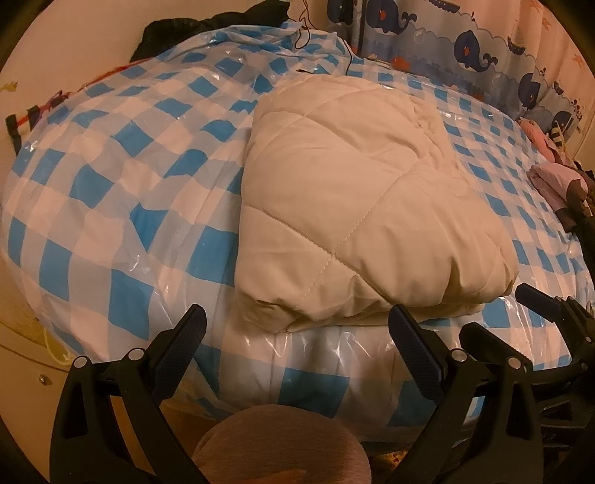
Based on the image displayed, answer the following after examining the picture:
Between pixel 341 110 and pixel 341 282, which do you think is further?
pixel 341 110

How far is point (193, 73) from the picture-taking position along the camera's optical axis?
364 mm

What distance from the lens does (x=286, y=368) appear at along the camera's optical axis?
165 millimetres

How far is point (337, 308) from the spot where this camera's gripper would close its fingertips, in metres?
0.025

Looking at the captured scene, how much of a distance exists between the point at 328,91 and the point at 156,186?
237 millimetres

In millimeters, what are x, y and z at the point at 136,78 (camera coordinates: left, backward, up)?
(350, -309, 358)

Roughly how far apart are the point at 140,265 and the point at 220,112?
329mm

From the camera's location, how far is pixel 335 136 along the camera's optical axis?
0.637ft

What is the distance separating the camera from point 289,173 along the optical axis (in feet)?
0.517

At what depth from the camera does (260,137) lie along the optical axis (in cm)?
20.0

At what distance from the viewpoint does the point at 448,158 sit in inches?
8.73

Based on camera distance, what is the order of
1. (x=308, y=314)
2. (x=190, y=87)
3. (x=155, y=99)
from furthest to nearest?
(x=190, y=87), (x=155, y=99), (x=308, y=314)

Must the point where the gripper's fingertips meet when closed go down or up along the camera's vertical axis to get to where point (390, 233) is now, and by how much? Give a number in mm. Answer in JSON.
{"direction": "up", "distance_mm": 40}

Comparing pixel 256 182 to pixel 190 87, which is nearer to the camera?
pixel 256 182

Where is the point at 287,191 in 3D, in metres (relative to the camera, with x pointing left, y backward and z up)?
(0.006, -0.151, 0.034)

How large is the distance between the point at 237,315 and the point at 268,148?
0.143 m

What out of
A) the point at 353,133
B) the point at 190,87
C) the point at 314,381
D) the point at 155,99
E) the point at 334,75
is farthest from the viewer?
the point at 334,75

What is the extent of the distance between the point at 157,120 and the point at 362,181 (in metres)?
0.330

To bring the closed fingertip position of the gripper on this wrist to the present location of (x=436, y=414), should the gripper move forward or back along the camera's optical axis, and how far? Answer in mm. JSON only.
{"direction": "back", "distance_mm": 91}

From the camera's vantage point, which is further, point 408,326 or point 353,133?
point 353,133

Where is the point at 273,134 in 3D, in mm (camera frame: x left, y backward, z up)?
(21, -194, 98)

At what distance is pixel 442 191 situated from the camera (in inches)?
6.33

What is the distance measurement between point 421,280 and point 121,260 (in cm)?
24.7

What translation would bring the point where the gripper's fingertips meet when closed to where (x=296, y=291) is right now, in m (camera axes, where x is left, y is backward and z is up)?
(0.000, 0.001, 0.007)

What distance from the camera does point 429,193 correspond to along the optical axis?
15.2 centimetres

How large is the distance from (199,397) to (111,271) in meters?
0.141

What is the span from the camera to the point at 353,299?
5.32 inches
